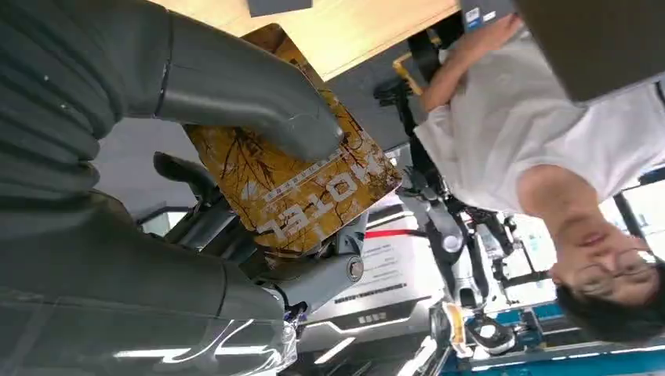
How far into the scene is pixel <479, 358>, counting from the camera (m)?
4.08 m
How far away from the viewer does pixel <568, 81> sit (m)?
0.19 m
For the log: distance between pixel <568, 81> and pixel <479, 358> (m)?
4.72 m
